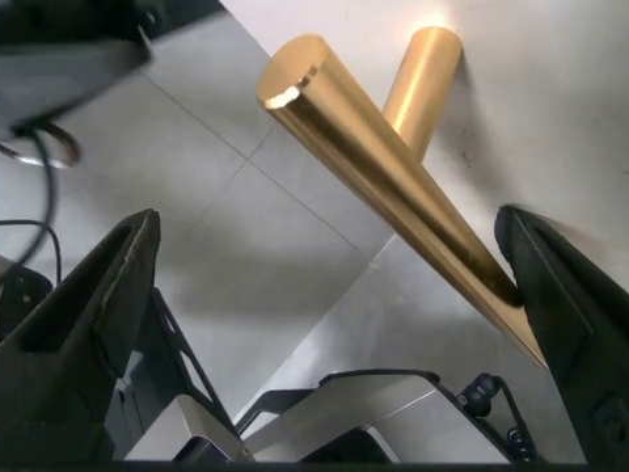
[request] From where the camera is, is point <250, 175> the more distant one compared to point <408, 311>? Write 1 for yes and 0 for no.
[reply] 0
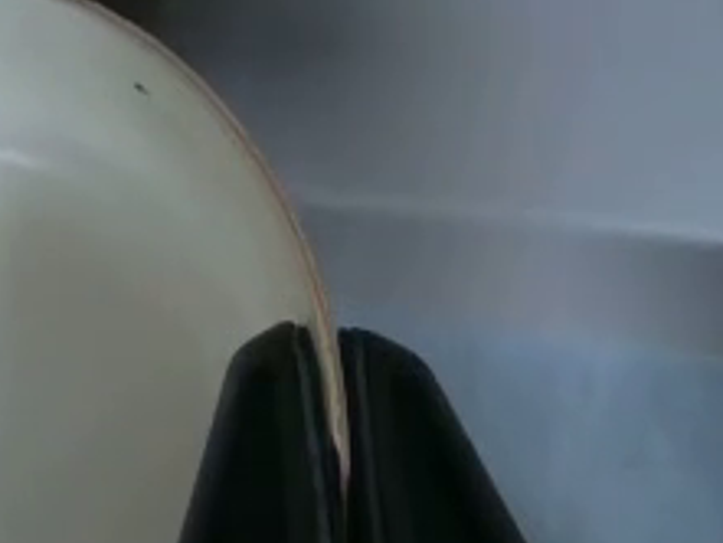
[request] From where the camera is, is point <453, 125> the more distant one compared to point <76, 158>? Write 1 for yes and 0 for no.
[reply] 1
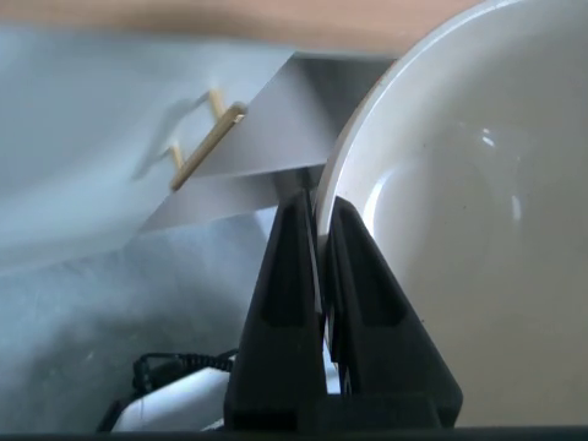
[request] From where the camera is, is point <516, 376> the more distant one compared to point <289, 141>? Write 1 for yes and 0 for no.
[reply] 0
